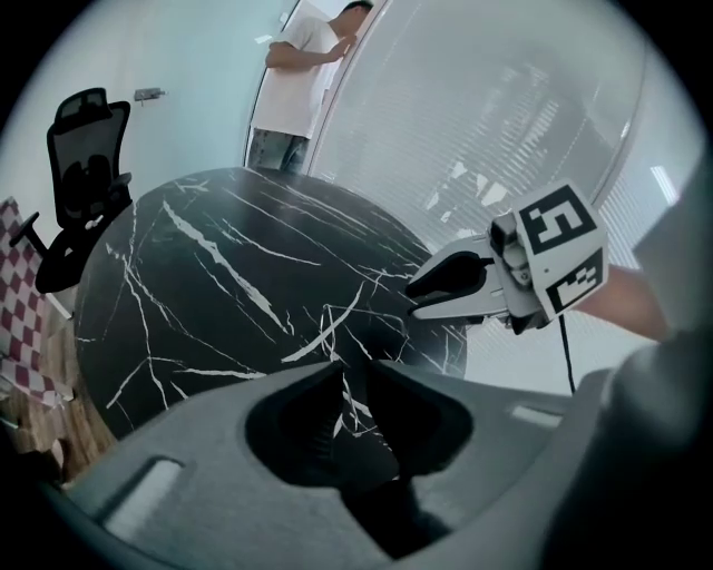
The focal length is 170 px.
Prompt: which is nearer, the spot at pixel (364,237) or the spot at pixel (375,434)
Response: spot at pixel (375,434)

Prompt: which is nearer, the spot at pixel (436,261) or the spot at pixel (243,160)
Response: spot at pixel (436,261)

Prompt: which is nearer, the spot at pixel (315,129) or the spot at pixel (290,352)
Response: spot at pixel (290,352)

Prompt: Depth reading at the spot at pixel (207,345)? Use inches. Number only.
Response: 5.1

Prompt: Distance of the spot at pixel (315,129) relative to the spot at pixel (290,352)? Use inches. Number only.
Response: 38.3

